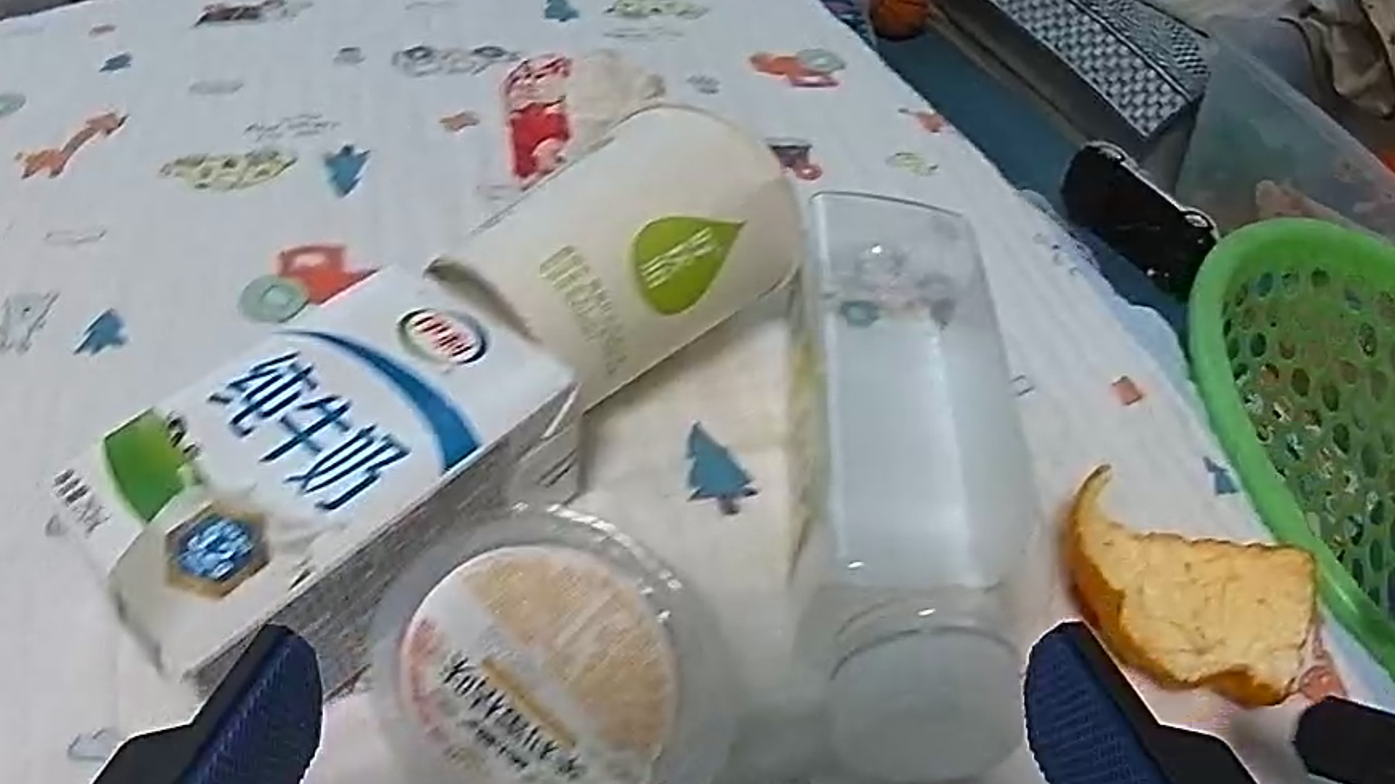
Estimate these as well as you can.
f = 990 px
Q1. Is the milk carton near (397, 412) down or up from the cream paper cup near (628, 254) as it appears in the image?
A1. down

Q2. Which is it for the green plastic lattice basket near (1391, 433) to reach the milk carton near (397, 412): farther from the camera, or closer to it?
A2. closer

Q3. Is the cream paper cup near (628, 254) less wide than 100mm? (yes/no)
A3. Yes.

Q4. To get the green plastic lattice basket near (1391, 433) over to the cream paper cup near (628, 254), would it have to go right or left in the image?
A4. left

Q5. Across the image, toward the cream paper cup near (628, 254), which way does the milk carton near (397, 412) need to go? Left or right?
A5. right

Q6. Down or up in the picture: which way must the green plastic lattice basket near (1391, 433) go to end up at the cream paper cup near (628, 254)?
A6. up

